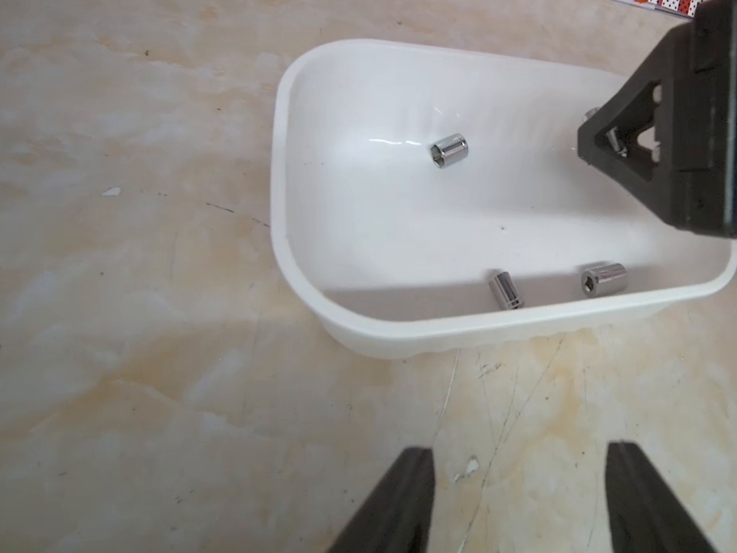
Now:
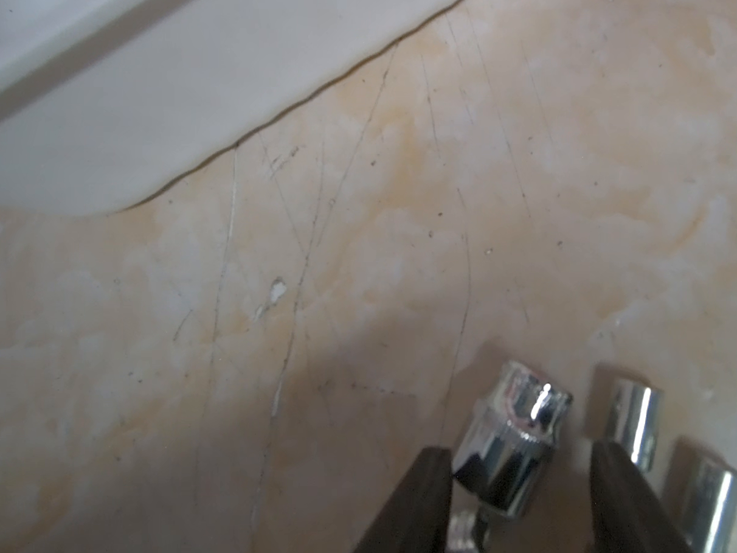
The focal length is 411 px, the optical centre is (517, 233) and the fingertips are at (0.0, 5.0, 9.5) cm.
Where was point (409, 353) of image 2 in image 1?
[554, 548]
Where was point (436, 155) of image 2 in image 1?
[585, 410]
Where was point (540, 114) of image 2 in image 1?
[643, 411]
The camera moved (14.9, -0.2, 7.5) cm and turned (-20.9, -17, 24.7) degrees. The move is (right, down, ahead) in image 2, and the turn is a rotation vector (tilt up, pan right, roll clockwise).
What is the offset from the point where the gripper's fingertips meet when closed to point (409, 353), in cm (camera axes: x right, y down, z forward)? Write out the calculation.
Same point in image 1: (554, 548)
Lens distortion: small
Without the rotation = (554, 548) rotated by (20.9, 17, -24.7) degrees = (757, 315)
Disparity in x = 757 - 409 = 348 px
Pixels from centre = 757 - 517 = 240 px
Depth = (focal length · move right - pixels from centre · move ahead) / disparity = (411 · 14.9 - 240 · 7.5) / 348 = (6123.9 - 1800) / 348 = 4323.9 / 348 = 12.4 cm
Right of the camera ≈ -3.3 cm
Down from the camera ≈ 3.4 cm
From the fingertips = (right, down, depth) - fingertips = (-3.3, 3.4, 12.4) - (0.0, 5.0, 9.5) = (-3.3, -1.6, 2.9) cm
Would the fingertips close on that exact spot? no
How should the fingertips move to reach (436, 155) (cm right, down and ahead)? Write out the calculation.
Same point in image 1: (585, 410)
Lens distortion: small
Without the rotation = (585, 410) rotated by (20.9, 17, -24.7) degrees = (750, 192)
Disparity in x = 750 - 436 = 314 px
Pixels from centre = 750 - 517 = 233 px
Depth = (focal length · move right - pixels from centre · move ahead) / disparity = (411 · 14.9 - 233 · 7.5) / 314 = (6123.9 - 1747.5) / 314 = 4376.4 / 314 = 13.9 cm
Right of the camera = (x - centre x) · depth / focal length = (436 - 517) · 13.9 / 411 = -2.7 cm
Down from the camera = (y - centre y) · depth / focal length = (155 - 233) · 13.9 / 411 = -2.6 cm
From the fingertips = (right, down, depth) - fingertips = (-2.7, -2.6, 13.9) - (0.0, 5.0, 9.5) = (-2.7, -7.6, 4.4) cm
Would the fingertips close on that exact spot? no
